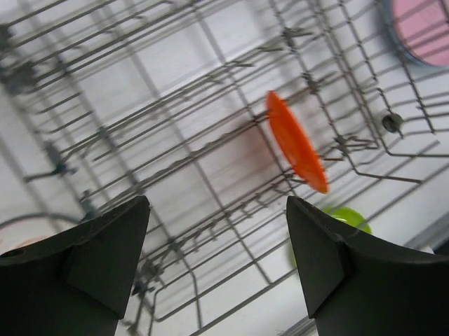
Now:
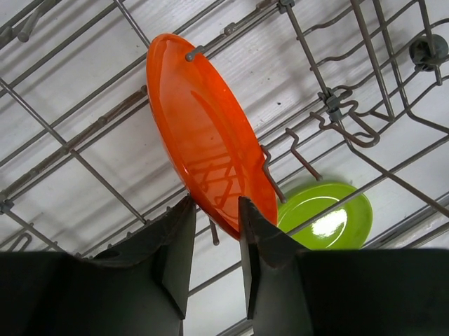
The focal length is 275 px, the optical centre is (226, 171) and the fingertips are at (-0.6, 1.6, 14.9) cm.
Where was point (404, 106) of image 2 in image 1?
[384, 147]
